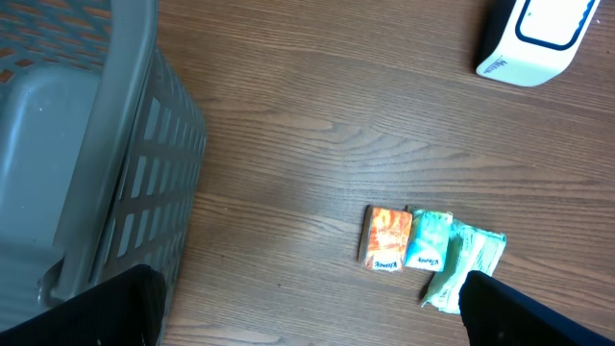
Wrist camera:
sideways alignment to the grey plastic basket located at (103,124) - left by 8 centimetres
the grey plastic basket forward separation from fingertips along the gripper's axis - 4 centimetres
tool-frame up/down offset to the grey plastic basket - up by 4 centimetres
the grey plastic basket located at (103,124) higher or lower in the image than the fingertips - higher
